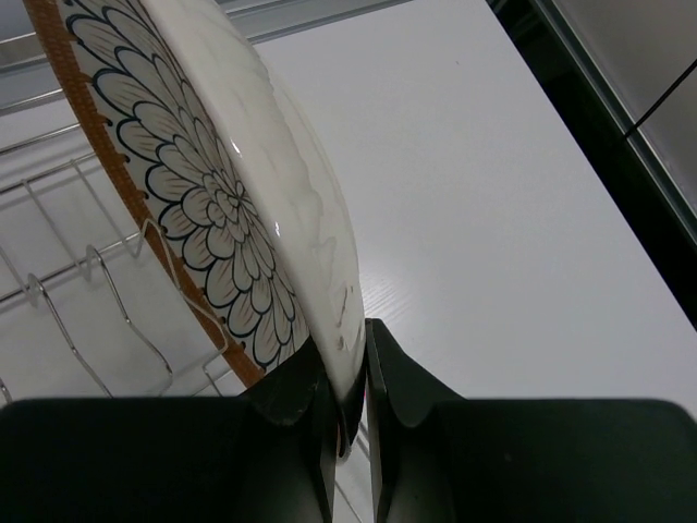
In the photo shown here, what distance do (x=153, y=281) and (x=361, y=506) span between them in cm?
21.5

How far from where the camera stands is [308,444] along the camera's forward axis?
0.215 feet

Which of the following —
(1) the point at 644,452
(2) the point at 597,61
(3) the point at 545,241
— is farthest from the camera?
(2) the point at 597,61

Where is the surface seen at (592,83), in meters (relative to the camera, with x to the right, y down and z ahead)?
(0.342, -0.265, 0.613)

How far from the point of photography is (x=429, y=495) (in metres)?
0.05

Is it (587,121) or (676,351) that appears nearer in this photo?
(676,351)

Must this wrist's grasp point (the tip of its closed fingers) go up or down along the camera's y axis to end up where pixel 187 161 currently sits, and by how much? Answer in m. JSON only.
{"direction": "up", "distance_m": 0.067}

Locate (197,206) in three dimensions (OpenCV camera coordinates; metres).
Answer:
(-0.073, -0.028, 0.197)

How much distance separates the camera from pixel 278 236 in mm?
82

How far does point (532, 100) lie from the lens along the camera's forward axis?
461mm

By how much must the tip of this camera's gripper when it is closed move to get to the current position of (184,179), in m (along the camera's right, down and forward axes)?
(-0.074, -0.061, 0.043)

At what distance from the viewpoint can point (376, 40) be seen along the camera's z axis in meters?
0.42

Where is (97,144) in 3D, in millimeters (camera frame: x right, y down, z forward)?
(-118, -56, 193)

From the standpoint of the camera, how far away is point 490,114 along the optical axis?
1.430 ft

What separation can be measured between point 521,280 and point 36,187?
0.39 m

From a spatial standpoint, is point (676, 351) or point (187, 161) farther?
point (676, 351)

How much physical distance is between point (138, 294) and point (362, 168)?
0.667 feet

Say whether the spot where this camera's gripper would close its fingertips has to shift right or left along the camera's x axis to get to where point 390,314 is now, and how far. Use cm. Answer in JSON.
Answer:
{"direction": "right", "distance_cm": 3.0}

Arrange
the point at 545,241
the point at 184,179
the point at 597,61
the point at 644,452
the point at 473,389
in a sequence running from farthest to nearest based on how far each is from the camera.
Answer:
the point at 597,61
the point at 545,241
the point at 473,389
the point at 184,179
the point at 644,452

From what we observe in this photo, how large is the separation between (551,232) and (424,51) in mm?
222

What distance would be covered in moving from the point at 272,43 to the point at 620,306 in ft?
1.37

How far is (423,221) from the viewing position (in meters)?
0.38

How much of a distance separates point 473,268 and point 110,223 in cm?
29.0

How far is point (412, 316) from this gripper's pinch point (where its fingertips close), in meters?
0.21

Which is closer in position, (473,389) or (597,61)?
(473,389)

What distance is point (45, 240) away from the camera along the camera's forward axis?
0.28 metres

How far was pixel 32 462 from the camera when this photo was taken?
3.1 centimetres
